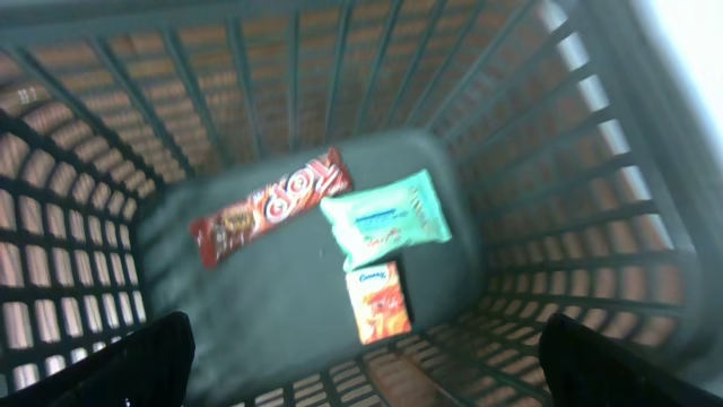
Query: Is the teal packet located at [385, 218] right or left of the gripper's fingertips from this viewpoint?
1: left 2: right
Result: 2
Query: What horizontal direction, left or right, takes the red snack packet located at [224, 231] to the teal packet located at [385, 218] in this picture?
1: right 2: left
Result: 1
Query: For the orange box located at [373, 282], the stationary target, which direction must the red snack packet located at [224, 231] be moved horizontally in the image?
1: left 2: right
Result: 2
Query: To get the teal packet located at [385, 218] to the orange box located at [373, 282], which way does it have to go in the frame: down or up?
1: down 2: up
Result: 1
